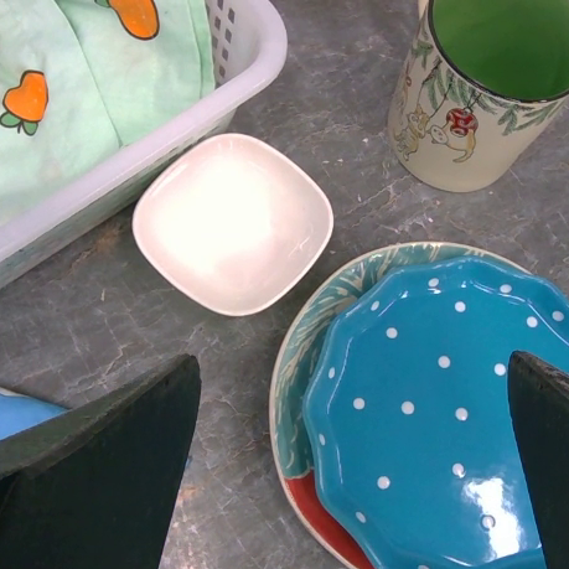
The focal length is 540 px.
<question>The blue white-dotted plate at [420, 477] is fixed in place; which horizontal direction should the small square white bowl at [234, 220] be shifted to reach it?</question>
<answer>Right</answer>
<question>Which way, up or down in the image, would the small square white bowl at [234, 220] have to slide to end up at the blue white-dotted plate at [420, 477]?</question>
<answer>Down</answer>
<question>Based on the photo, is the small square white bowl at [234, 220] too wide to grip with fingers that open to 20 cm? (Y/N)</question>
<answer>N</answer>
